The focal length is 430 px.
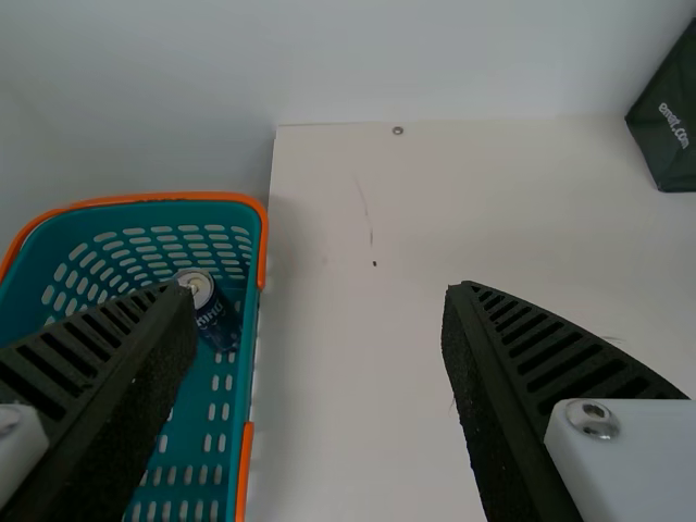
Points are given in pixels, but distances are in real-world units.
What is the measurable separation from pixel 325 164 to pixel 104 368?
0.492 metres

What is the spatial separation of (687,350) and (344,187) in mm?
408

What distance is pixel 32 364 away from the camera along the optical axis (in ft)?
0.267

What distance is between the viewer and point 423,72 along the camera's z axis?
52.4 cm

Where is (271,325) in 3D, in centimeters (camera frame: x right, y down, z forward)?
(-8.1, 7.6, 45.1)

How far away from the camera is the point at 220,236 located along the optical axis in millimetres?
529

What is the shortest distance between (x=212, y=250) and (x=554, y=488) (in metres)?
0.536

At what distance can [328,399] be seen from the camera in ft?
1.355

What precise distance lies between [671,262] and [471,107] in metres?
0.303

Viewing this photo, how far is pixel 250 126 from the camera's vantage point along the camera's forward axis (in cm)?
59.0

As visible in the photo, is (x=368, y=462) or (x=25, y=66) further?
(x=25, y=66)

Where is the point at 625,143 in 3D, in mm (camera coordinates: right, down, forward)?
(367, -147, 555)

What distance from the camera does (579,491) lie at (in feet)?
0.196

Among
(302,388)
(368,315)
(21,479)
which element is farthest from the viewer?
(368,315)

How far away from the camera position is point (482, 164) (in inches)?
21.47

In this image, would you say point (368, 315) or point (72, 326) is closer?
point (72, 326)

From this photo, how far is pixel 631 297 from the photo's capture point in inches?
17.82

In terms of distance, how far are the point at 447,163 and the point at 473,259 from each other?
141 mm

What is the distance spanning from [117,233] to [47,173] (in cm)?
16.7

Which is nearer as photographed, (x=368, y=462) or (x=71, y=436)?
(x=71, y=436)

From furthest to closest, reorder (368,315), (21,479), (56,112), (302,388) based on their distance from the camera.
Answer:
(56,112)
(368,315)
(302,388)
(21,479)

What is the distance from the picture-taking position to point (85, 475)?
0.066m

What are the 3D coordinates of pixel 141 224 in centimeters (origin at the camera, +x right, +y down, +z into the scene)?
(-25.0, -3.6, 51.3)
